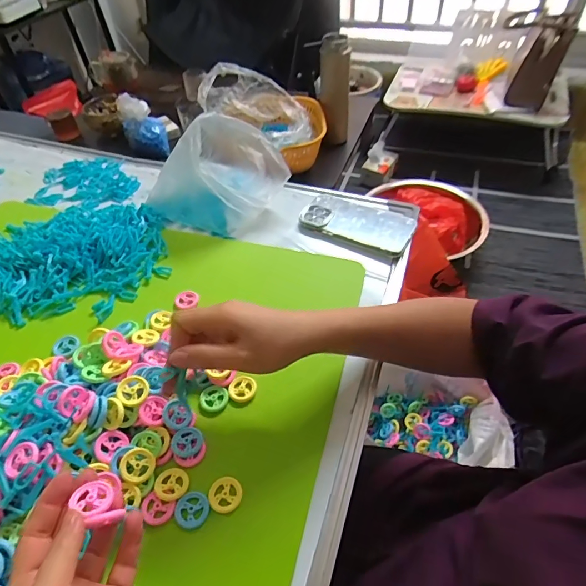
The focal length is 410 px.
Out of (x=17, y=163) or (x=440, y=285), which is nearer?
(x=17, y=163)

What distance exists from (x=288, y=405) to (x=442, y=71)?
56.11 inches

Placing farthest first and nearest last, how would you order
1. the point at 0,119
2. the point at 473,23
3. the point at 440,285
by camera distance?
the point at 473,23 → the point at 0,119 → the point at 440,285

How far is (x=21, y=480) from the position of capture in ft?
1.114

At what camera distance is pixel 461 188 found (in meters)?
1.275

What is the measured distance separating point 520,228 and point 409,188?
36.2cm

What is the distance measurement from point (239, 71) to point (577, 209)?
1.116 m

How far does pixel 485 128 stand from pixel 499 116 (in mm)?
95

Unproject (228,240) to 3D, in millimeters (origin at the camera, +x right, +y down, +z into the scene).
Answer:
(-93, -75, 592)

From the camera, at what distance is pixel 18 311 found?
0.504 meters

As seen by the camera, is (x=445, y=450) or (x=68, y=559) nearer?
(x=68, y=559)

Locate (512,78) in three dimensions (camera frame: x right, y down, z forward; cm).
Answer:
(77.2, -75.3, 145.4)

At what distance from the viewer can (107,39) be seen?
161.6cm

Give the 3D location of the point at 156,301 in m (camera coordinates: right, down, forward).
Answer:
(-0.176, 0.012, 0.530)

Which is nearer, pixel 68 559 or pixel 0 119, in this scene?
pixel 68 559

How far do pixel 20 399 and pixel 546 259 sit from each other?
50.42 inches

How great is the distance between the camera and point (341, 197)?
0.640 meters

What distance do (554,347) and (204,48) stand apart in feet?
5.924

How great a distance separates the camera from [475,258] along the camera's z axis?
120.0cm

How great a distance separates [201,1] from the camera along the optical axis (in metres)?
1.541

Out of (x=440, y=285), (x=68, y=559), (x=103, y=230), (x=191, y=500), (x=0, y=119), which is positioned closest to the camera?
(x=68, y=559)

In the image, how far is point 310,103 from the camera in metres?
0.890

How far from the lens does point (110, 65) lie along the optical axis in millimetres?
1000
